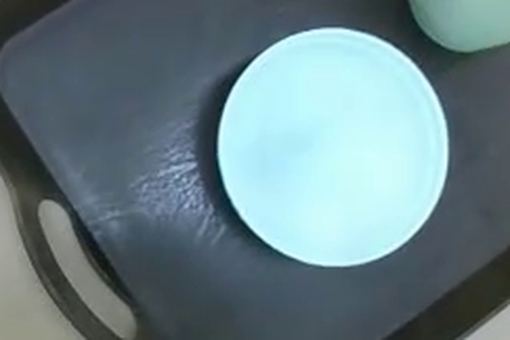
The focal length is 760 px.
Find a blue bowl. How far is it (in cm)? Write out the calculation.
Location: (332, 147)
Edges: (332, 28), (332, 265)
Apparent size = 265 − 28 = 237 px
True size ≈ 11.3 cm
Distance = focal length × true size / apparent size = 760 × 11.3 / 237 = 36.2 cm
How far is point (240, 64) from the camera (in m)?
0.400
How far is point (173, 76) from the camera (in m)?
0.397
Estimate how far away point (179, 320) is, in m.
0.405
